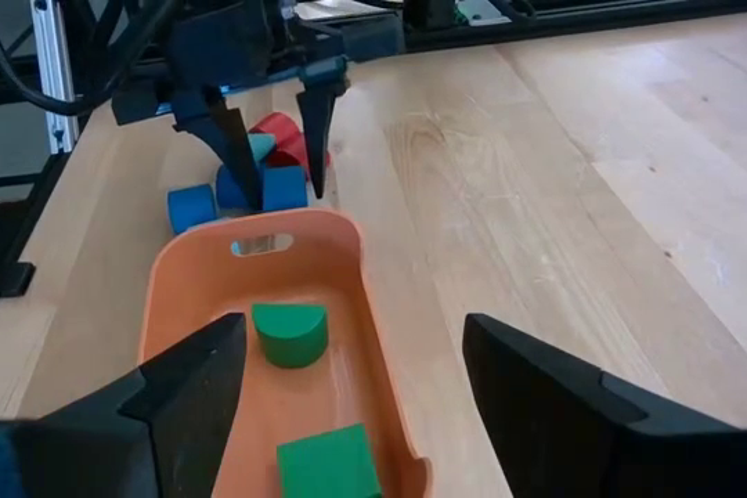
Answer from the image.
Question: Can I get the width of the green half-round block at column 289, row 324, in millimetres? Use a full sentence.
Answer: The breadth of the green half-round block at column 289, row 324 is about 35 millimetres.

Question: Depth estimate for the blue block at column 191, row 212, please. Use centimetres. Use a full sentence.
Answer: Relative to the camera, the blue block at column 191, row 212 sits at a depth of 30.5 centimetres.

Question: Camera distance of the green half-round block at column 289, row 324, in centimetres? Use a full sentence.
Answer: The green half-round block at column 289, row 324 lies at roughly 22.1 centimetres from the camera.

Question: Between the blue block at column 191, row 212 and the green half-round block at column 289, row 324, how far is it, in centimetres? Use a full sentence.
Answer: The green half-round block at column 289, row 324 and the blue block at column 191, row 212 sit about 12.6 centimetres from each other.

